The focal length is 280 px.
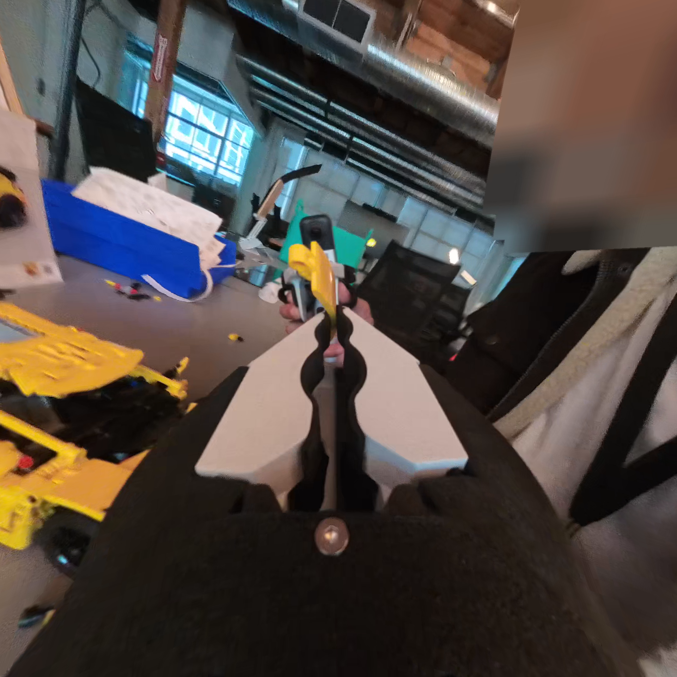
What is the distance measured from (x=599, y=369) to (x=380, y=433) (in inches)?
10.56

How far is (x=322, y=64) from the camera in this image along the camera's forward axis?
422.4 cm

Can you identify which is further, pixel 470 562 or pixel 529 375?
pixel 529 375

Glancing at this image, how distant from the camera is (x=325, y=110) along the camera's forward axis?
4891mm

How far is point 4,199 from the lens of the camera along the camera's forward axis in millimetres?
326

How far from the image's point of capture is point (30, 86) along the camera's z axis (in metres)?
3.299

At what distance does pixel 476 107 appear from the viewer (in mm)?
2985

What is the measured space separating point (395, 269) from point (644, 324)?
1.271 meters

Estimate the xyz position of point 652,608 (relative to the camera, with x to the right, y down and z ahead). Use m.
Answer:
(0.183, 0.158, 0.166)

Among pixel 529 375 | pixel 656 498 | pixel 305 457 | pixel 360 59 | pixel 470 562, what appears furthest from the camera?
pixel 360 59

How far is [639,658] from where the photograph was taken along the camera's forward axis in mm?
162

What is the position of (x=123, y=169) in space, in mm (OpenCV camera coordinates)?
(-915, -719, 1211)

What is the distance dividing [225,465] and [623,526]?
26.7 cm

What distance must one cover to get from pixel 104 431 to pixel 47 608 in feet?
0.258

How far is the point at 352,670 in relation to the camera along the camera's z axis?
0.037 metres

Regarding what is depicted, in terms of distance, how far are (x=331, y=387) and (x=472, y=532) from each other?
38.7cm

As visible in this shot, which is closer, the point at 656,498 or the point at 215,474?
the point at 215,474

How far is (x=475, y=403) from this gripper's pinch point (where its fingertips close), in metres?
0.259

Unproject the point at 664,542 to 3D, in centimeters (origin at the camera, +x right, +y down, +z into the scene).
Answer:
(19.7, 12.4, 17.2)

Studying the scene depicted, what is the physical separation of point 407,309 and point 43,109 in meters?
5.170

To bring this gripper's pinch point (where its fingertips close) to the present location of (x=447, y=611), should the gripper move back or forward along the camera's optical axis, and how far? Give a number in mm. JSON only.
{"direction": "back", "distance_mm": 111}

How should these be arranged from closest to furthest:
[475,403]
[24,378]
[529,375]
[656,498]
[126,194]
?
[24,378], [656,498], [529,375], [475,403], [126,194]

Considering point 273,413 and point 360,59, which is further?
point 360,59

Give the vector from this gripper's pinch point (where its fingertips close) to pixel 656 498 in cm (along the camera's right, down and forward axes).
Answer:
(20.4, 11.7, 2.9)

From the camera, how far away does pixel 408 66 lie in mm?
2852

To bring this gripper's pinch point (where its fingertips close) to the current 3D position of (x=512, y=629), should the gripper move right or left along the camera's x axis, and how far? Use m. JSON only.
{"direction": "right", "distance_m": 0.025}

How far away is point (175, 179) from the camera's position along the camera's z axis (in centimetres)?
466.9
